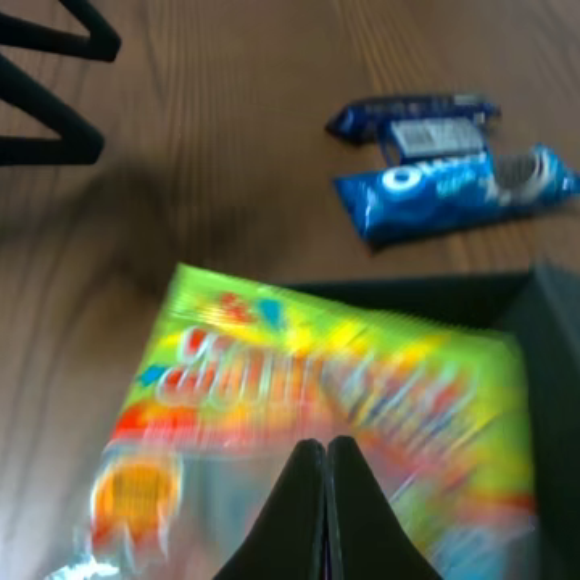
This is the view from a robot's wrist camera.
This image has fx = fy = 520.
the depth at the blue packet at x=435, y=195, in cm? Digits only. 35.1
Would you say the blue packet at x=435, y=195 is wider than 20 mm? yes
